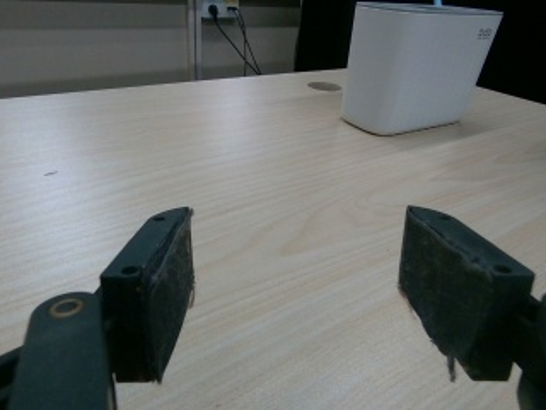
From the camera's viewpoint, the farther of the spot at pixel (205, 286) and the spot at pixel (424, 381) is the spot at pixel (205, 286).
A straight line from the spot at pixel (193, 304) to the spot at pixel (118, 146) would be 188 millimeters long.
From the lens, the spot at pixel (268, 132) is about 353 millimeters away.
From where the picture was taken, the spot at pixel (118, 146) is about 302 millimeters away.
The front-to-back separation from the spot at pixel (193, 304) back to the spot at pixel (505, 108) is 323 millimeters.
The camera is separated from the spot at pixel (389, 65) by 329 millimeters.
